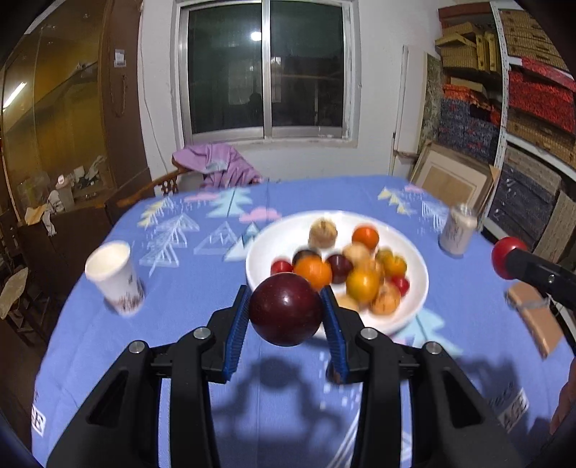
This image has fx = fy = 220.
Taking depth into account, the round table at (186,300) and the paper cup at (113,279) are 11 cm apart.
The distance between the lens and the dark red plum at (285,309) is 10 cm.
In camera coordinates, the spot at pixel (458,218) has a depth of 31 cm.
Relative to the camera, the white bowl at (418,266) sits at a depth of 28 cm.
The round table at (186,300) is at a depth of 27 cm.
